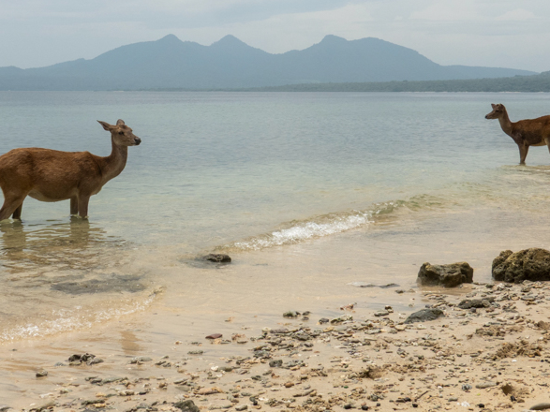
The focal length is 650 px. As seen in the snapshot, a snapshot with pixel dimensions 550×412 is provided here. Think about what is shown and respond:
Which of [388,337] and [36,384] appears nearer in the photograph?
[36,384]

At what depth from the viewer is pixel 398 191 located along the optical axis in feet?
60.7

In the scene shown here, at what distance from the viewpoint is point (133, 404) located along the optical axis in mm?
4955

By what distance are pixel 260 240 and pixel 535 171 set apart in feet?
47.5

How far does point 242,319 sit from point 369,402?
272cm

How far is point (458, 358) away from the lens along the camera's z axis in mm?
5746

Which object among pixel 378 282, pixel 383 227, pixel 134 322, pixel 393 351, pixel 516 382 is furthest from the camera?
pixel 383 227

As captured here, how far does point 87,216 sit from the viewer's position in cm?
1399

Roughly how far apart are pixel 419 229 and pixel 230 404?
29.2 feet

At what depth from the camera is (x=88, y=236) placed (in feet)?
40.3

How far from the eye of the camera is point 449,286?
8.49 meters

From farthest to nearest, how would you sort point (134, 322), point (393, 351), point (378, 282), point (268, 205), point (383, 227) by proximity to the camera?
point (268, 205)
point (383, 227)
point (378, 282)
point (134, 322)
point (393, 351)

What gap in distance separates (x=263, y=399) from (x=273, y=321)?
89.0 inches

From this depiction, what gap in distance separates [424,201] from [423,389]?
12.0 metres

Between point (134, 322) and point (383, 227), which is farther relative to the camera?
point (383, 227)

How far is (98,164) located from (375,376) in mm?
9899

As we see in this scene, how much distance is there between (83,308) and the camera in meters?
7.89

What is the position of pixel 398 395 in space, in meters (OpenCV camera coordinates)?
(0.88, 1.36, 4.91)

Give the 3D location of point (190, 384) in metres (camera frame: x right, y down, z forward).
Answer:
(-0.69, 1.43, 5.34)

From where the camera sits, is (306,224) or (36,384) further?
(306,224)

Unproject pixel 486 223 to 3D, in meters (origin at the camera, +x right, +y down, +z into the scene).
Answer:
(4.27, 0.33, 13.69)

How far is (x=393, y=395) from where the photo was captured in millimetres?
4926

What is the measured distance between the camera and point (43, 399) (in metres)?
5.07
